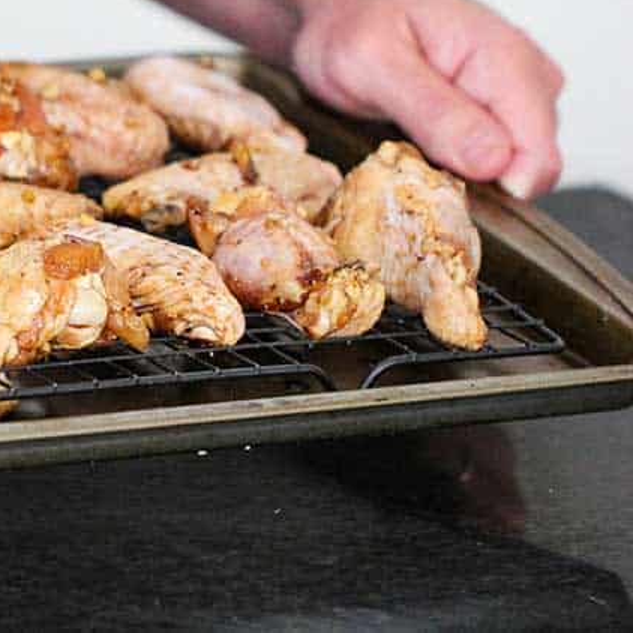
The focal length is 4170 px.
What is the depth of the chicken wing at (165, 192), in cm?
149.9
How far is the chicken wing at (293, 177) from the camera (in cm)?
152.4
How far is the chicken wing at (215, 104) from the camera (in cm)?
158.1
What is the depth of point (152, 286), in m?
1.38
